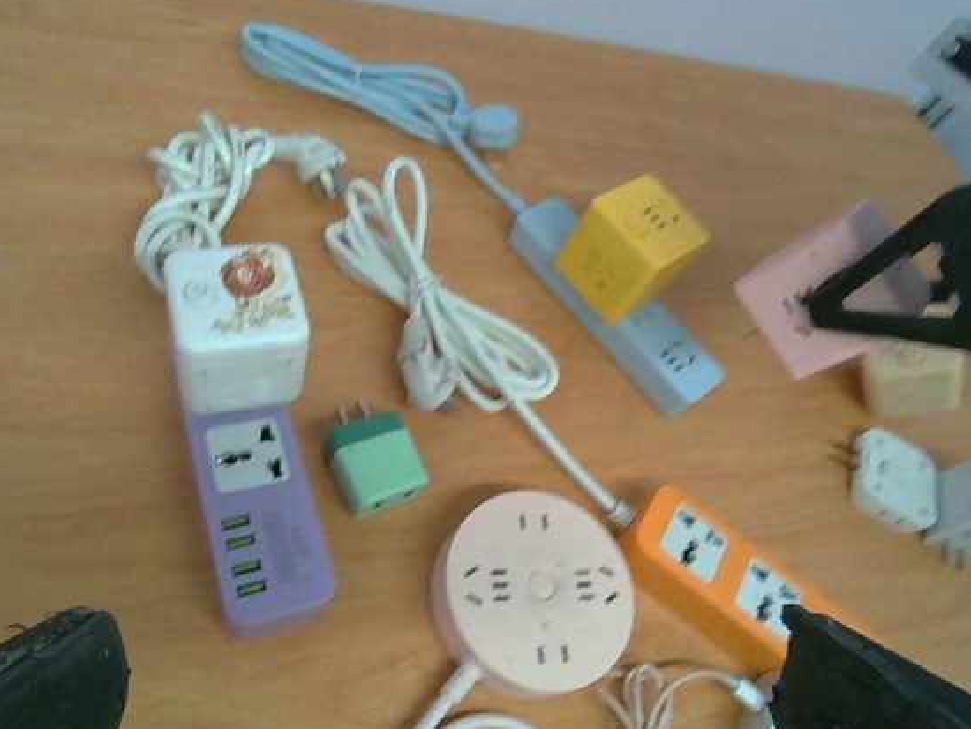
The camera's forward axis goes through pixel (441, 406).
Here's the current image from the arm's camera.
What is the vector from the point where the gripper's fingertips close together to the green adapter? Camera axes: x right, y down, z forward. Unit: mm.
[-35, -7, 257]

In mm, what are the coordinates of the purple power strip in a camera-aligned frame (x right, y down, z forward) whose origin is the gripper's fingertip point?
[-74, 43, 210]

